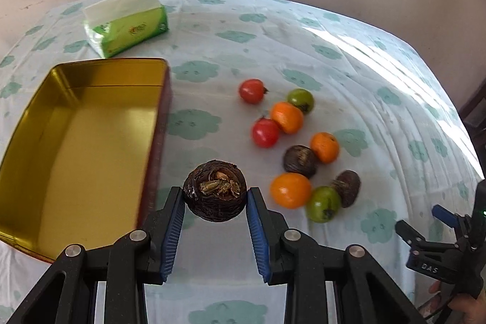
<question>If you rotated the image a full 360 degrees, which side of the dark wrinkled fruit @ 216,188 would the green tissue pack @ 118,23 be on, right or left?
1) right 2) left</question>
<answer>2</answer>
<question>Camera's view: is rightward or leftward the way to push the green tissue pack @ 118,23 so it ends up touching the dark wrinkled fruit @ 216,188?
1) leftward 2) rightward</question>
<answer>2</answer>
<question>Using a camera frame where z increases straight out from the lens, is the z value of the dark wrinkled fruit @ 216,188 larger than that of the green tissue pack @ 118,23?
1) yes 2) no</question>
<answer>2</answer>
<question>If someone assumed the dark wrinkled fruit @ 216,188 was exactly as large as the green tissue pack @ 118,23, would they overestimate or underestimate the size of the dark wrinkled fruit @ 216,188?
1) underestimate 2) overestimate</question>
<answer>2</answer>
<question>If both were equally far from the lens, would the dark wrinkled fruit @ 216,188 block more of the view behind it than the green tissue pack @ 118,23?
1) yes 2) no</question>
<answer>2</answer>
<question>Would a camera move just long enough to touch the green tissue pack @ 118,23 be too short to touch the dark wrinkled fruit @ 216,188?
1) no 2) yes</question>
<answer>1</answer>
